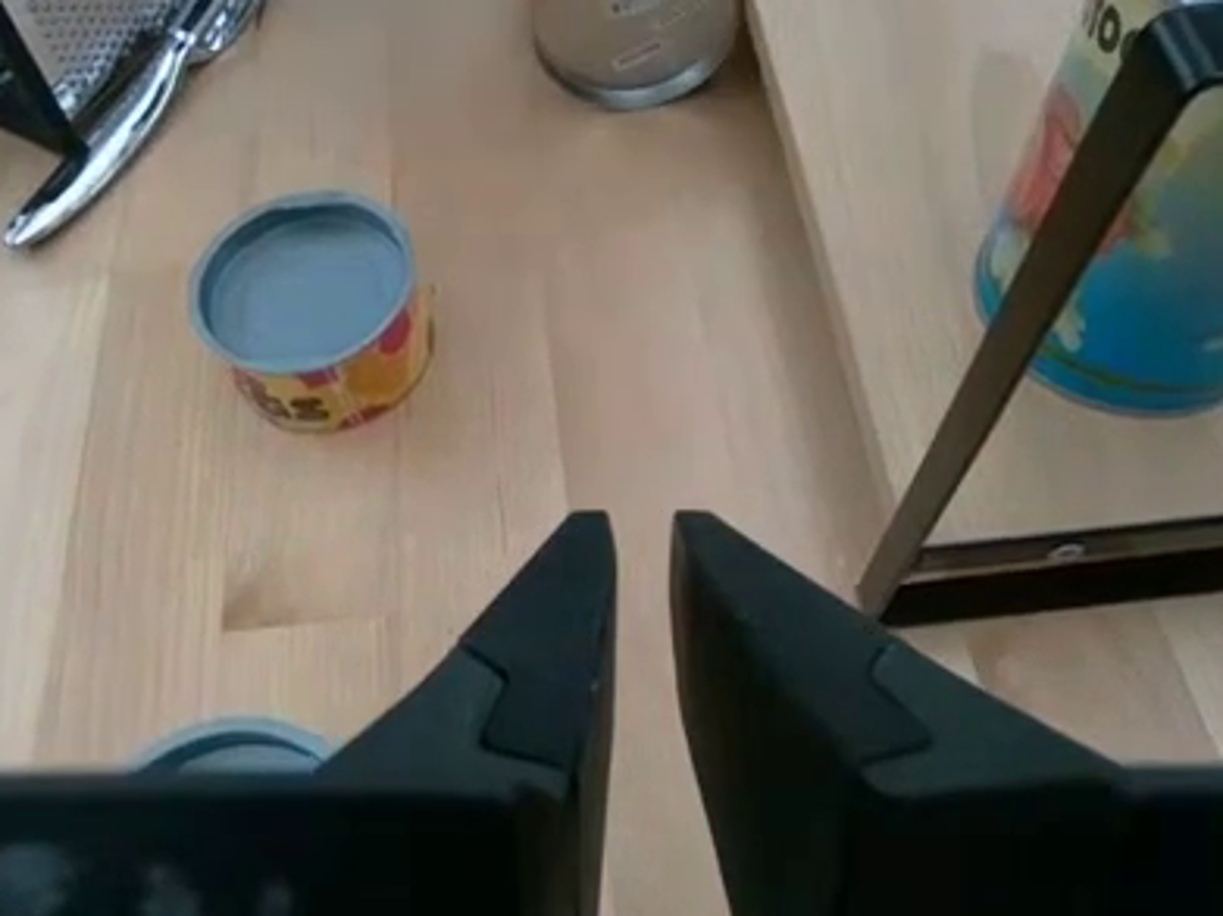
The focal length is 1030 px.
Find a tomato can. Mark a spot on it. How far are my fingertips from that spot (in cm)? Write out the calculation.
Where the fingertips would meet: at (655, 573), depth ≈ 10.9 cm
Tomato can: at (314, 317), depth ≈ 28.7 cm
Forward = object depth - fingertip depth = 28.7 - 10.9 = 17.8 cm
Right of the fingertips ≈ -7.8 cm
Down from the fingertips ≈ -4.1 cm
Distance = √(forward² + right² + down²) = √(17.8² + (-7.8)² + (-4.1)²) = 19.9 cm
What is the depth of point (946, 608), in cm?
24.6
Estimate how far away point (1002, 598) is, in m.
0.24
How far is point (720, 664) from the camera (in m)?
0.09
